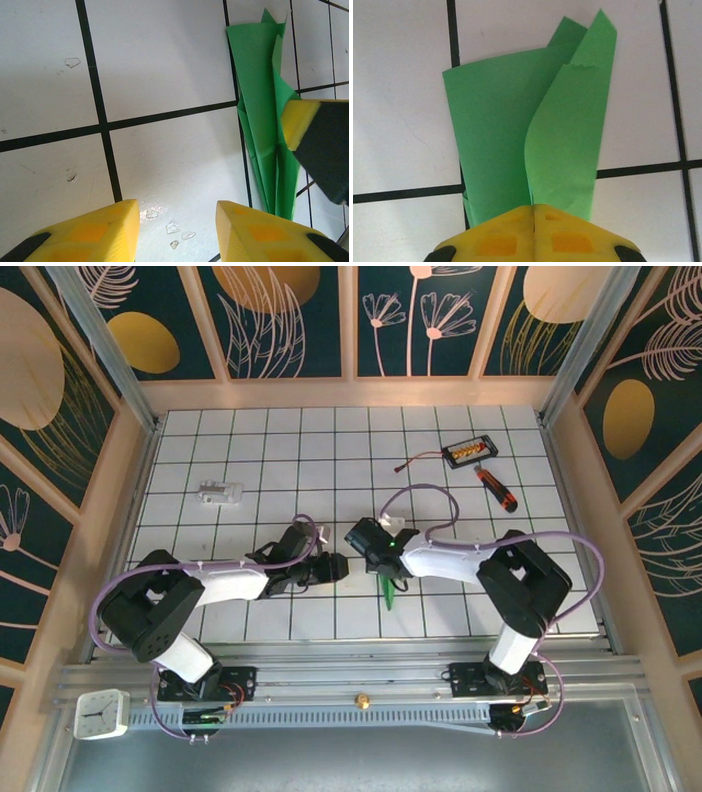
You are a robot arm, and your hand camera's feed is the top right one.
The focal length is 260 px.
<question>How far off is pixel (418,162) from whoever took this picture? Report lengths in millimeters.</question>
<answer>114 mm</answer>
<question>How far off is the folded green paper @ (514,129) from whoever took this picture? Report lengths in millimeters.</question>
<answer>113 mm</answer>
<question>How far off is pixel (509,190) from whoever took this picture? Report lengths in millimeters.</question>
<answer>112 mm</answer>
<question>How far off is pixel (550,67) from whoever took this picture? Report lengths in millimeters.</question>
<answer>113 mm</answer>
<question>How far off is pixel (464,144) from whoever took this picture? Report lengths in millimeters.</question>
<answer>114 mm</answer>
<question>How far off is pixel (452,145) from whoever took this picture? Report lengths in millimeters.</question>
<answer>115 mm</answer>
